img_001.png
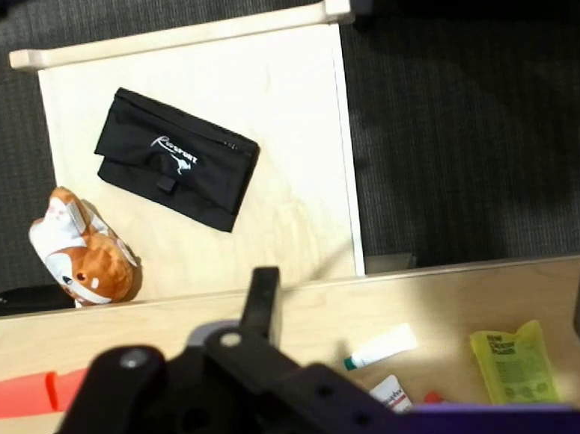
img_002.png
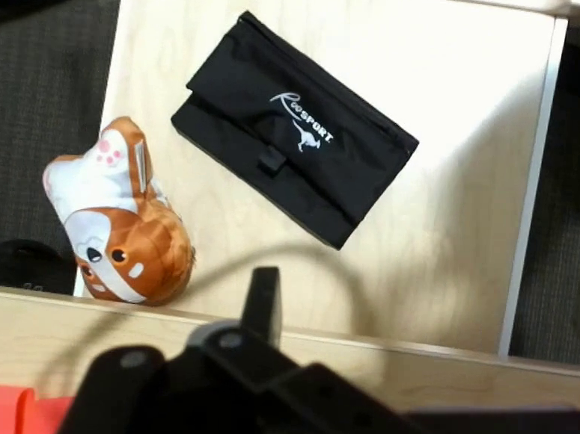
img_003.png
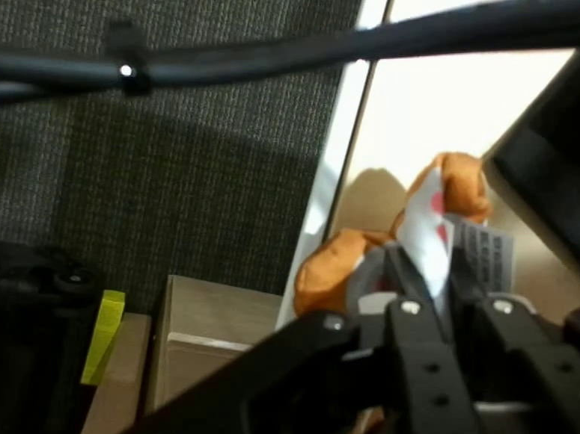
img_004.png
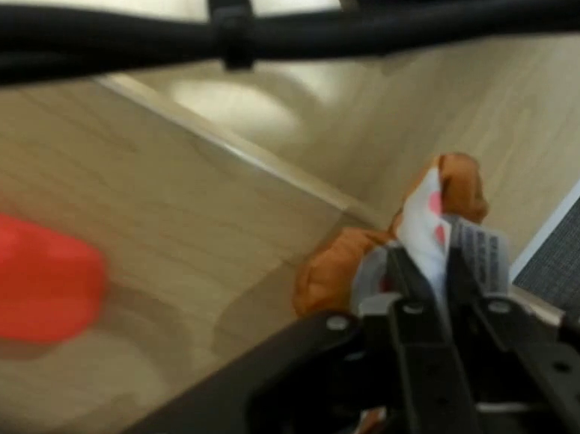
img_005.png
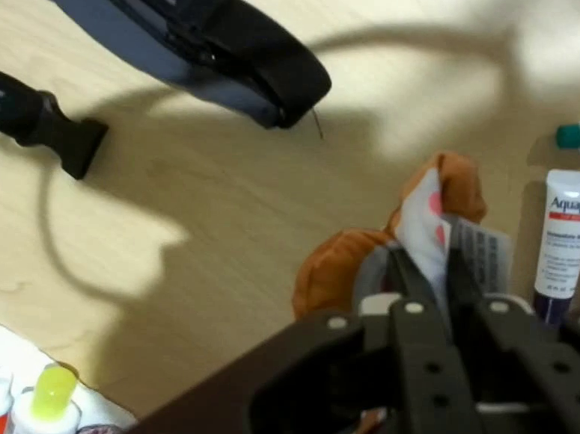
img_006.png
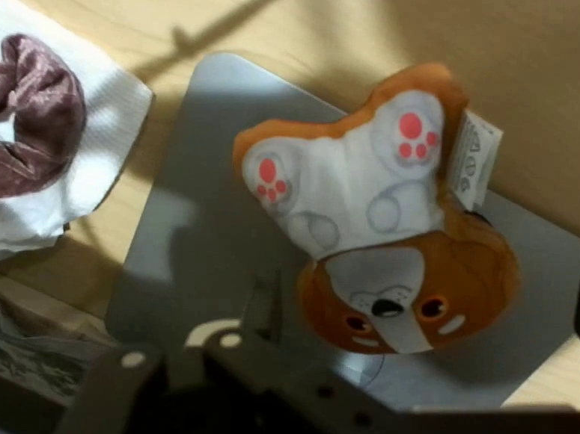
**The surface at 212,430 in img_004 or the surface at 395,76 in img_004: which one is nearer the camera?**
surface at 212,430 in img_004

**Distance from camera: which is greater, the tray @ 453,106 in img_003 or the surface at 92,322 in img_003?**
surface at 92,322 in img_003

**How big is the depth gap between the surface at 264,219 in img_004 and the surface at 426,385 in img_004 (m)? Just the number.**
0.100

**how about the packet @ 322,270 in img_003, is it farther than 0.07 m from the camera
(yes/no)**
Yes

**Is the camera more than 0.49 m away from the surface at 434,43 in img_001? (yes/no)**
Yes

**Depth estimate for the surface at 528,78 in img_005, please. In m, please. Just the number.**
0.250

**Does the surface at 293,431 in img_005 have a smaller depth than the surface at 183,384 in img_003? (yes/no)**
Yes

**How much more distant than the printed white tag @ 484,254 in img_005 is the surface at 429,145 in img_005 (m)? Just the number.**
0.115

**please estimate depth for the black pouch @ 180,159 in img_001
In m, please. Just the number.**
0.594

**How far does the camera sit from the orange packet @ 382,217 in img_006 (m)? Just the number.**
0.211

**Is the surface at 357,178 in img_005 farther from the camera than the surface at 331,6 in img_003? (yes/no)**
No

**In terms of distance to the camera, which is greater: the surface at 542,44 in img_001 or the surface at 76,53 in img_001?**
surface at 542,44 in img_001

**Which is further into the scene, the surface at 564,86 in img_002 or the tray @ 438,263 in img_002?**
surface at 564,86 in img_002

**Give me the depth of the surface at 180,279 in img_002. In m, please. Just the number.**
0.397

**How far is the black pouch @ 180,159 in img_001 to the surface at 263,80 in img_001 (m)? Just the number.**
0.121

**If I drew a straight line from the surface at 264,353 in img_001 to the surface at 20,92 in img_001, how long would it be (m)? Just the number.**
1.559

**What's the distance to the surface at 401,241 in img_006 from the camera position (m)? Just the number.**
0.215

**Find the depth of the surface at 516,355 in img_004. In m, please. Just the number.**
0.102

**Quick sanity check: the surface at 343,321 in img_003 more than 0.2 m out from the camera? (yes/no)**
No

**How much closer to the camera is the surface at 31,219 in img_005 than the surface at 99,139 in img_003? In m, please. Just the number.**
0.500

